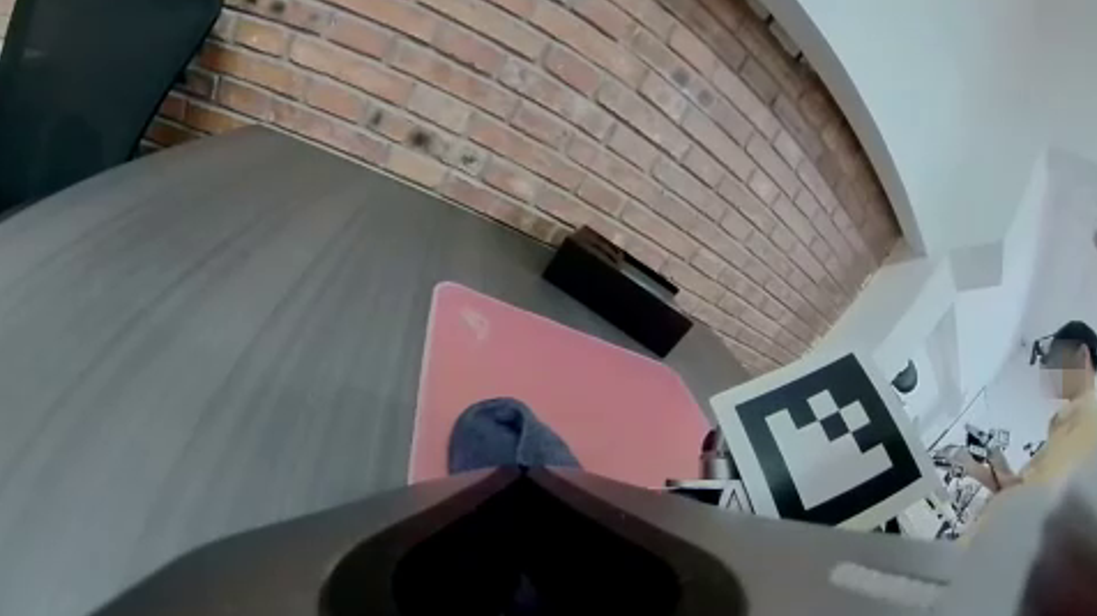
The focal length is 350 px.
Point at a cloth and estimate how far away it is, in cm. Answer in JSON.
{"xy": [498, 434], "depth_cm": 19.7}
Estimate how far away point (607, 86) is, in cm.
58.4
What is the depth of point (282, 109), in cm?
51.7
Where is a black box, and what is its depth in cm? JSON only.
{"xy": [611, 287], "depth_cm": 54.9}
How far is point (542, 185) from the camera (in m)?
0.673
